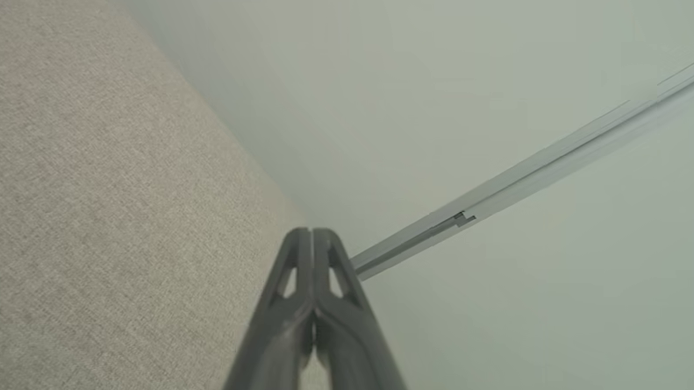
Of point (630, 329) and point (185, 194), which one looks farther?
point (630, 329)

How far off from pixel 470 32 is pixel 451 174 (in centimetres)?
23.3

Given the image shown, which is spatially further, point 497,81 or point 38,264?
point 497,81

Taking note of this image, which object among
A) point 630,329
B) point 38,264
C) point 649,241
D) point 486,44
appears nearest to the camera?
point 38,264

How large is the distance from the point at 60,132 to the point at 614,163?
0.815 metres

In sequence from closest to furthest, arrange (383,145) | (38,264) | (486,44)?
(38,264)
(486,44)
(383,145)

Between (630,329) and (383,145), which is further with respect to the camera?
(630,329)

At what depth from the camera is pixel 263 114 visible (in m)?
0.723

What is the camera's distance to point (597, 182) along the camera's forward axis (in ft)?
2.534

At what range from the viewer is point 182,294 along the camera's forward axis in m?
0.224

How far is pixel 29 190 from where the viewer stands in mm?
182

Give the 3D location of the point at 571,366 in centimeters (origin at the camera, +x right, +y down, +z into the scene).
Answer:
(49.2, 37.8, 94.4)

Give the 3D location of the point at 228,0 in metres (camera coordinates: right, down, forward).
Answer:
(-0.180, -0.295, 0.648)

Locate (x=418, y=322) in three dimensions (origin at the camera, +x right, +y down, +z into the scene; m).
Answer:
(0.151, 0.272, 0.913)

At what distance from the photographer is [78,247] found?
187 mm

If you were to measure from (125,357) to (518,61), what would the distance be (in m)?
0.682

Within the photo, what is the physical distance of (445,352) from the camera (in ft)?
3.090

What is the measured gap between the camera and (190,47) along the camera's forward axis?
676 millimetres

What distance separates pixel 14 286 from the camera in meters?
0.155

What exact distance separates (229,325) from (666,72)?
0.767 m

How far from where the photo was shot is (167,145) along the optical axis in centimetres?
29.0

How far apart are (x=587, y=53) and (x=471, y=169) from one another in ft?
0.802

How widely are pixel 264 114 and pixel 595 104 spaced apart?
53.7 centimetres
